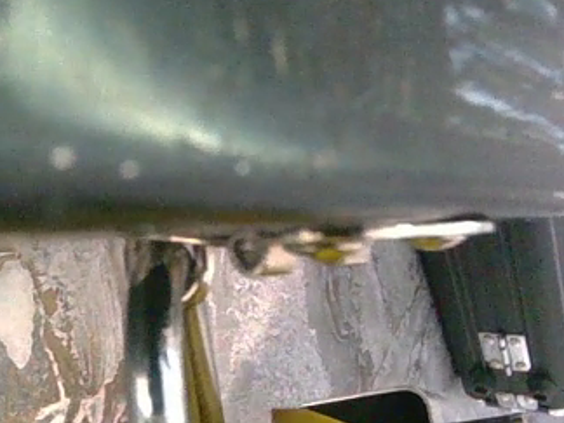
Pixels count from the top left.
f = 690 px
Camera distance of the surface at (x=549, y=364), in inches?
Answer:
15.2 inches
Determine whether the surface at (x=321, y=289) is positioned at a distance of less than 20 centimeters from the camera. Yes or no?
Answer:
no
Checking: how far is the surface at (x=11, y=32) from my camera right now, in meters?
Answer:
0.036 meters
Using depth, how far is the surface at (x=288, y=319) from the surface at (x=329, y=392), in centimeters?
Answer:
4.8 centimeters
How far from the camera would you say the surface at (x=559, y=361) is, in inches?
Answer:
15.0 inches
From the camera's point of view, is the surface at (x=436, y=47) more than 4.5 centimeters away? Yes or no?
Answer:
yes
